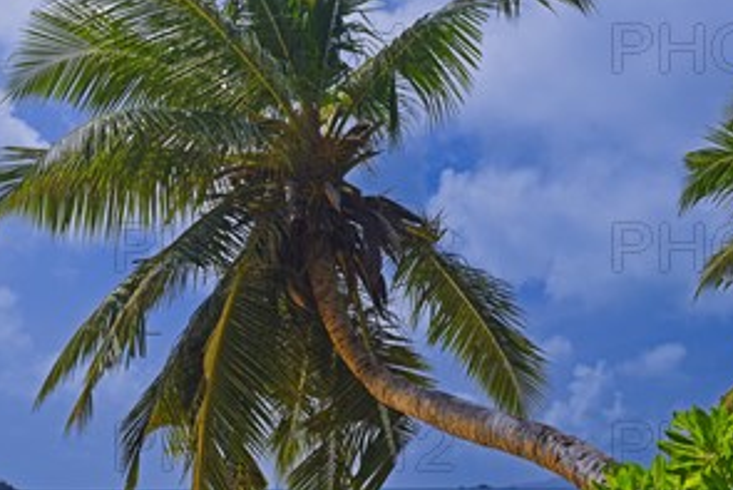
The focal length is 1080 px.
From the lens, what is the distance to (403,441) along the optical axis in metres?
10.7

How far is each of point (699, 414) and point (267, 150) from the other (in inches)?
284

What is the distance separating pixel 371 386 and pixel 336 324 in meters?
0.64

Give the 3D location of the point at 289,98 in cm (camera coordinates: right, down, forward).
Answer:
(-68, -129, 959)

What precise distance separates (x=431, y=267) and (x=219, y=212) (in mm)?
2106

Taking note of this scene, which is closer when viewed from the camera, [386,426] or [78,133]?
[78,133]

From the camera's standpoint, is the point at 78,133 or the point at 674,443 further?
the point at 78,133

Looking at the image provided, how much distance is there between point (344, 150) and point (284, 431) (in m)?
3.29

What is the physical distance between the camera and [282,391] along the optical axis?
9.84m

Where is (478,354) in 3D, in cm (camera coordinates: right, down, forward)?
(108, 106, 1038)

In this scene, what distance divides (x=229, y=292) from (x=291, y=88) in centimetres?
194

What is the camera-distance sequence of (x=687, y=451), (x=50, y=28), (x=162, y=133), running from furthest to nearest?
(x=50, y=28), (x=162, y=133), (x=687, y=451)

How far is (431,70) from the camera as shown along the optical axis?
10260 millimetres

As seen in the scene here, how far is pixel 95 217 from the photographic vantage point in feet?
32.1

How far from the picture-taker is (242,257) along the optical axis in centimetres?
947

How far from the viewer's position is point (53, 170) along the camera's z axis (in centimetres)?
854

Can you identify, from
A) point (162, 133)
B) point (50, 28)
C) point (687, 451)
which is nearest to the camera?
point (687, 451)

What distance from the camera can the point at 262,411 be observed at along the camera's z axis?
366 inches

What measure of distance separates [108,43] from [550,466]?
19.2ft

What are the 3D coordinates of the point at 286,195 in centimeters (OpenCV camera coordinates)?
(-71, -44, 965)

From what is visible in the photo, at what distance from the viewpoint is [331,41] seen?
1018cm

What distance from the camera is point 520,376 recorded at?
1019 cm
